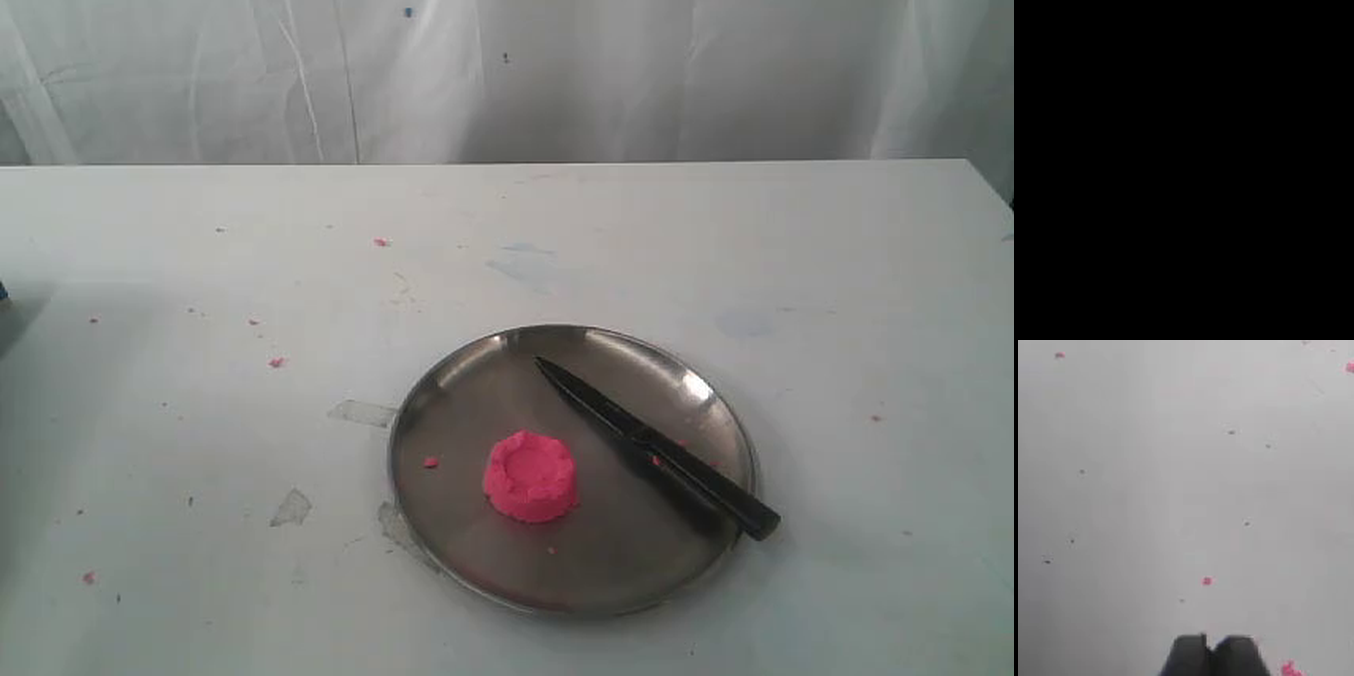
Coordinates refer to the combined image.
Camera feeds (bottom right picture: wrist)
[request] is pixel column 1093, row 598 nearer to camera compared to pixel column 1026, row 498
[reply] Yes
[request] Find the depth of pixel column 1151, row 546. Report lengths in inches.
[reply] About 12.8 in
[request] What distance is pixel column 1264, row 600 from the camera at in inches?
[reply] About 11.8 in
